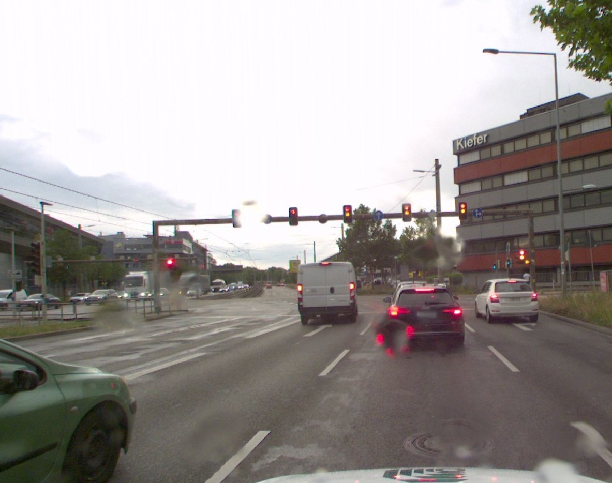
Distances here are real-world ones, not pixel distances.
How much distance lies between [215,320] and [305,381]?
15.4 metres

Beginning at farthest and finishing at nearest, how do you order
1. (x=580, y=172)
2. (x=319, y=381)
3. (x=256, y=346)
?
(x=580, y=172)
(x=256, y=346)
(x=319, y=381)

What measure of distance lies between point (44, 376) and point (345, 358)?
6.54 m

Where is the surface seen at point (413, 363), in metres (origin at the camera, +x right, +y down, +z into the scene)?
(1.90, 2.10, 8.50)

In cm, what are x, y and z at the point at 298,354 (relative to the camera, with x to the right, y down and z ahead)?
(-9, 230, 1045)

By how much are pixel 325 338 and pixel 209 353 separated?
9.79 feet

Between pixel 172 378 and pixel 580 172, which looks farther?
pixel 580 172

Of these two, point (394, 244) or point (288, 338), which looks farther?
point (394, 244)

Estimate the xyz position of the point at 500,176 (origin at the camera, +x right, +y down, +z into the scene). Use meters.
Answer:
(24.66, -8.23, 60.62)

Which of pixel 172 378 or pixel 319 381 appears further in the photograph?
pixel 172 378

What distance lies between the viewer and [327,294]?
18.0 m

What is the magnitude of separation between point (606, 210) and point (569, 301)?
3934cm

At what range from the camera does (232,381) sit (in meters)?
7.85

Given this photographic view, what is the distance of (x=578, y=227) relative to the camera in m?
50.5

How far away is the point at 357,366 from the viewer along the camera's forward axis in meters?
8.49

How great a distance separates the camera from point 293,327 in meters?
17.3

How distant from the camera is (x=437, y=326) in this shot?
33.9ft

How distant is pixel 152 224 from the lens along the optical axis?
31821 millimetres

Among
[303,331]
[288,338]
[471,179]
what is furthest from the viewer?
[471,179]

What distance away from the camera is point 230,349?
38.3 feet

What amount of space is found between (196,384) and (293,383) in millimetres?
1468

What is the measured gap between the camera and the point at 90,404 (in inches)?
152

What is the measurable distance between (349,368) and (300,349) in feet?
9.57
